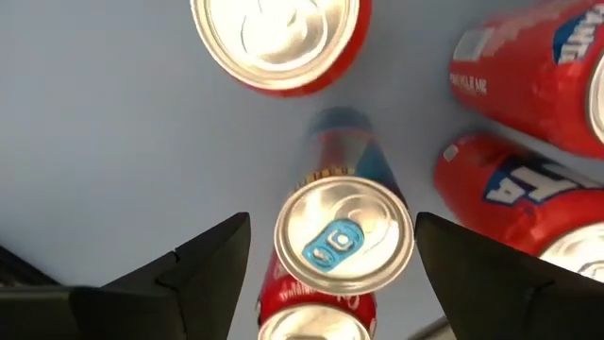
Checking: how far is the red can at (274, 38) from the slim blue-and-silver can at (344, 246)?
roughly 3.1in
How much larger is the depth of the spot at pixel (481, 86) than that of the slim blue-and-silver can at (344, 246)?
roughly 2.1in
Check whether the distance from the camera to the spot at pixel (493, 277) exceeds 2in.
yes
